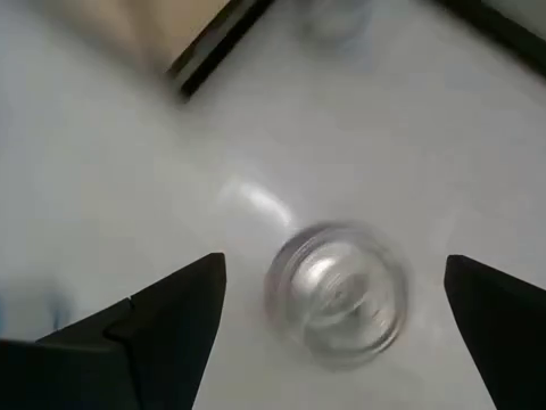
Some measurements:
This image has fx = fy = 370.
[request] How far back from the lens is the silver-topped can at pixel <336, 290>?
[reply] The camera is 248 millimeters from the silver-topped can at pixel <336, 290>.
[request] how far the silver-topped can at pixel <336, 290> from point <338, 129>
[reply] roughly 121 millimeters
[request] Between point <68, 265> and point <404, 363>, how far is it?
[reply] ~235 millimeters
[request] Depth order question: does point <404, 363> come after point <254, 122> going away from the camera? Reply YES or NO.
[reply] NO
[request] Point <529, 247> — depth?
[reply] Estimated at 251 millimeters.
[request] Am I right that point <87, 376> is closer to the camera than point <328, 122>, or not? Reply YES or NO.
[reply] YES
